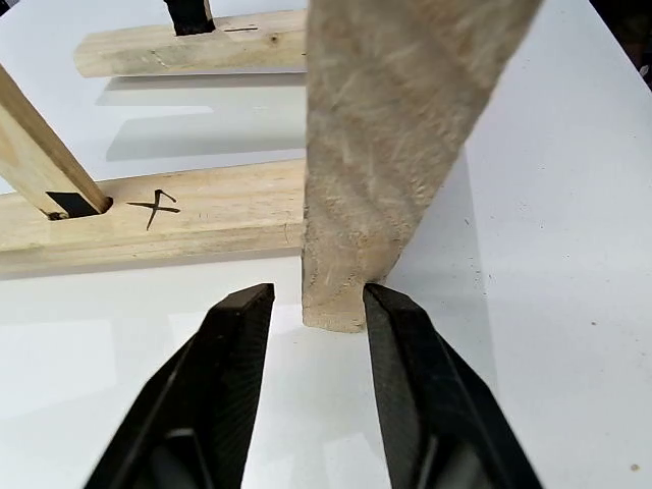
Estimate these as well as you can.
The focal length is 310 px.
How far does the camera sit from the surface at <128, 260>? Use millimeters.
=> 147 millimeters
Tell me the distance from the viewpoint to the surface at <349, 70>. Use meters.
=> 0.053 meters
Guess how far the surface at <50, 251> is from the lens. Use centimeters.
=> 14.0 centimeters
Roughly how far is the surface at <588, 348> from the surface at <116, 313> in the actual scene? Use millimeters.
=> 200 millimeters
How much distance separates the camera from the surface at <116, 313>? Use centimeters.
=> 14.3 centimeters
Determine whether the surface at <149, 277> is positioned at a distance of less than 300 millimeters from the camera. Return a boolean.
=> true
